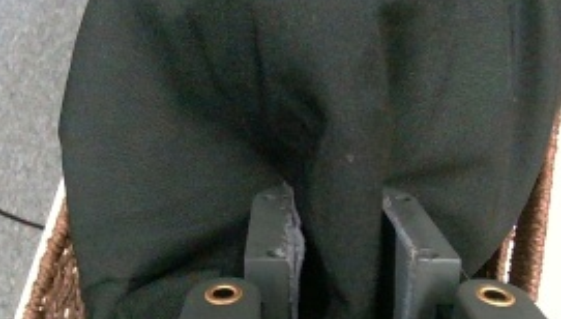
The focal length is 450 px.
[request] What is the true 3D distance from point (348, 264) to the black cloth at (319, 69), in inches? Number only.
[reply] 1.4
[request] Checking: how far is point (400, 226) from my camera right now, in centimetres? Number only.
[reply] 8.0
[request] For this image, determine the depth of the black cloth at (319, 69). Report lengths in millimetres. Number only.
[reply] 81
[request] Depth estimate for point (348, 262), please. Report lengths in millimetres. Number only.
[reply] 82
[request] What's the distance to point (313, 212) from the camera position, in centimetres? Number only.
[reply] 8.6
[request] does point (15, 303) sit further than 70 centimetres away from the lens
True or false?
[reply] true
